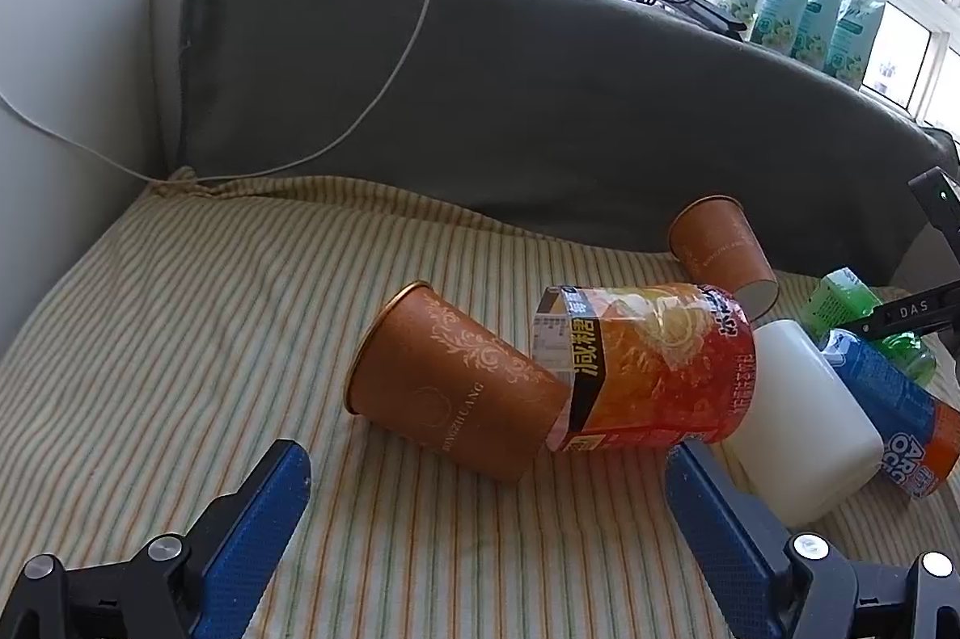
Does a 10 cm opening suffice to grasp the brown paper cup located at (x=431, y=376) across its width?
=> Yes.
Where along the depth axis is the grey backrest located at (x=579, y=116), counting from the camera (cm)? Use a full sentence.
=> Looking through the camera, the grey backrest located at (x=579, y=116) is about 38.5 cm away.
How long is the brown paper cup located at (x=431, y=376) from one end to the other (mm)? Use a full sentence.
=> The longest visible dimension of the brown paper cup located at (x=431, y=376) is 83 mm.
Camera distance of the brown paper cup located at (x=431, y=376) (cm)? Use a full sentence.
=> From the lens, the brown paper cup located at (x=431, y=376) is about 19.6 cm away.
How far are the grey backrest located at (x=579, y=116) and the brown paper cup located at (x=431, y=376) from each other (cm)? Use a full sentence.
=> The vector from the grey backrest located at (x=579, y=116) to the brown paper cup located at (x=431, y=376) has a length of 28.2 cm.
